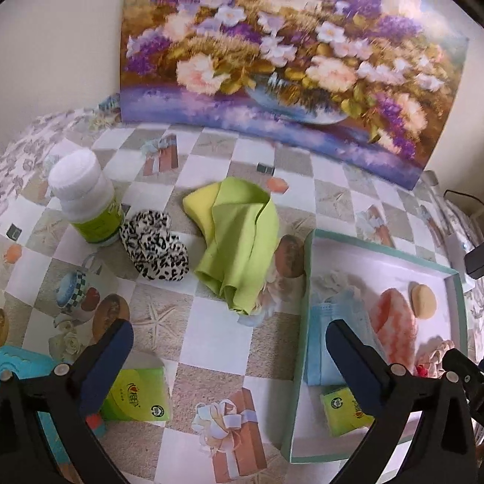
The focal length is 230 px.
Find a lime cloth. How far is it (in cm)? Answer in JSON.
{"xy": [236, 217], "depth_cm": 19.8}
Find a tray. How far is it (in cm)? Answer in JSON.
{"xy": [308, 442], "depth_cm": 15.5}
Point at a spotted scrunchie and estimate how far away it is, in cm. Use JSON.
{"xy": [157, 252], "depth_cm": 20.1}
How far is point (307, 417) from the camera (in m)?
0.168
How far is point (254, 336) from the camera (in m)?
0.206
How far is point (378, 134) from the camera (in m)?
0.286
